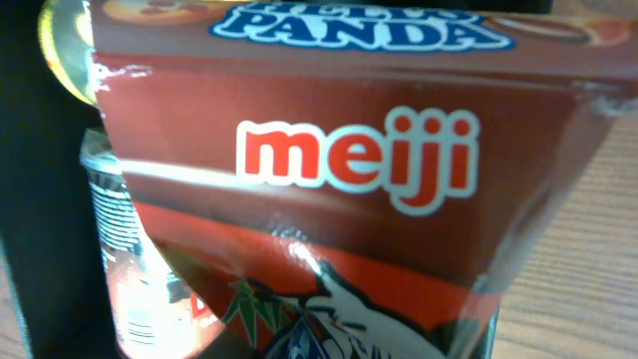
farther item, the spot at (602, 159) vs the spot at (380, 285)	The spot at (602, 159).
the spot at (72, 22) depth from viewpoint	11 cm.
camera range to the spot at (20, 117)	13 cm.
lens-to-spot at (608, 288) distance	18 cm.
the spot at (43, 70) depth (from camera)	14 cm.
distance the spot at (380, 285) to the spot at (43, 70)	17 cm.
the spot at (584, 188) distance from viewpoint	17 cm.
